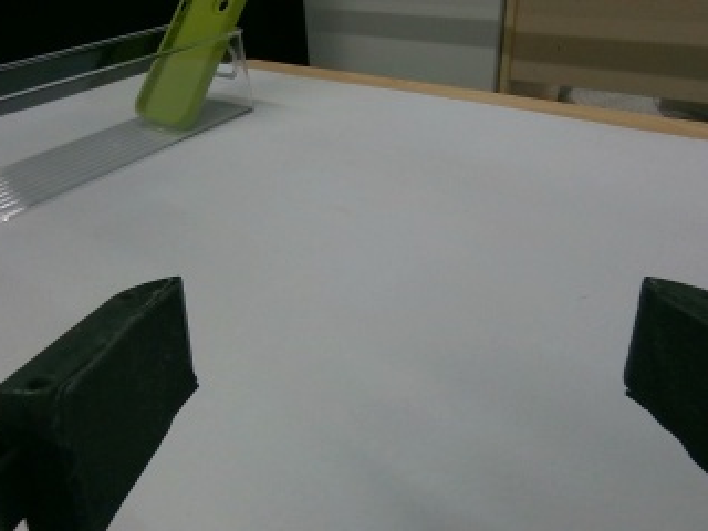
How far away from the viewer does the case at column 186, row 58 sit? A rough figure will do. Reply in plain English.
The camera is 0.41 m from the case at column 186, row 58.
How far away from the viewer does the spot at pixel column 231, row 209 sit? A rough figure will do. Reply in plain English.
The camera is 0.33 m from the spot at pixel column 231, row 209.
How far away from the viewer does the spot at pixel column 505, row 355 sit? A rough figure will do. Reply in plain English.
The camera is 0.20 m from the spot at pixel column 505, row 355.
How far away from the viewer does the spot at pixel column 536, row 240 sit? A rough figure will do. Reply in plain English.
The camera is 0.27 m from the spot at pixel column 536, row 240.
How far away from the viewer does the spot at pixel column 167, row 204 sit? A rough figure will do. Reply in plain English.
The camera is 0.34 m from the spot at pixel column 167, row 204.
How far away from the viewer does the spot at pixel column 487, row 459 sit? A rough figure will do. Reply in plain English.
The camera is 0.17 m from the spot at pixel column 487, row 459.
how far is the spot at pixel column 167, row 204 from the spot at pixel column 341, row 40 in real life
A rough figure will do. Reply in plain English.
1.58 m
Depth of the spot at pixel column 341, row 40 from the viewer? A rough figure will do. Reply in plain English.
Roughly 1.71 m.
